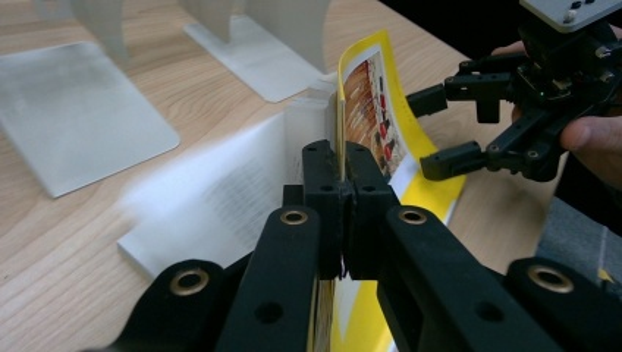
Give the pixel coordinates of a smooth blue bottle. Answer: can't see any smooth blue bottle
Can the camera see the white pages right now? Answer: yes
